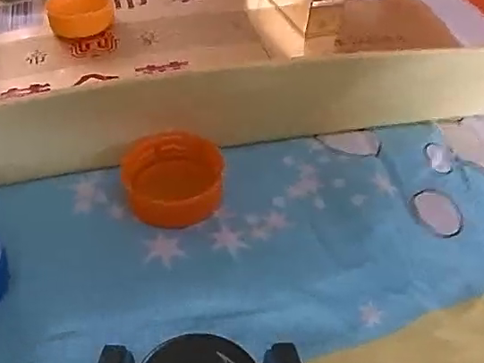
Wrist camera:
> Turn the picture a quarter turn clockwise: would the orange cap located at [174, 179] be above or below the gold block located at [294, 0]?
above
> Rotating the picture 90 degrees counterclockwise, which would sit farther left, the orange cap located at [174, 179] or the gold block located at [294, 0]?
the gold block
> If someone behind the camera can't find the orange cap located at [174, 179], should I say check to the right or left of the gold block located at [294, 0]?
left
